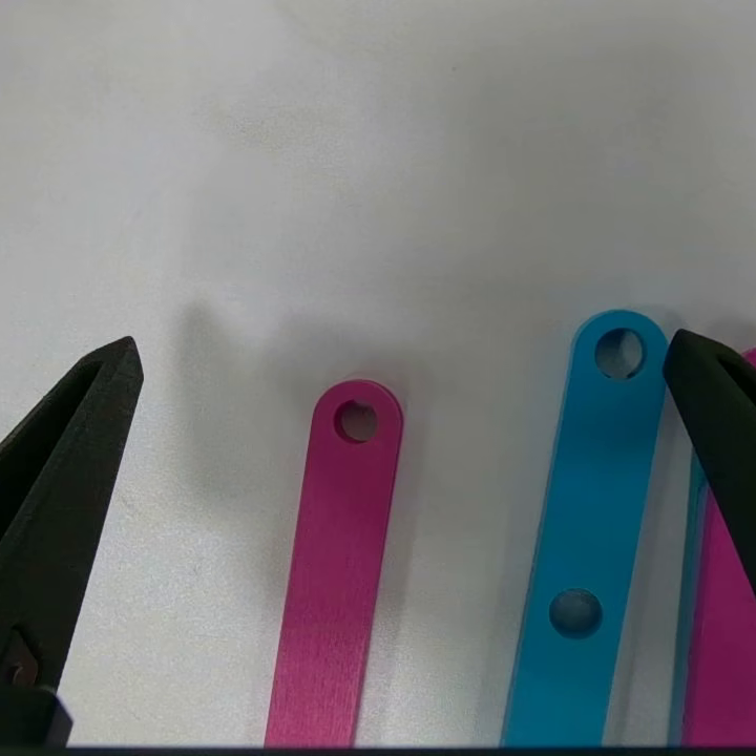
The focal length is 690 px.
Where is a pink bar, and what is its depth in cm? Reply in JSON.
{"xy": [352, 465], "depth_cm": 13.8}
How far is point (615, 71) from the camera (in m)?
0.138
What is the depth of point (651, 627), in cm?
13.5
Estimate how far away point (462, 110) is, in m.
0.142
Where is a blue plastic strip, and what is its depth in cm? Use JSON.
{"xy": [613, 407], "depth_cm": 13.1}
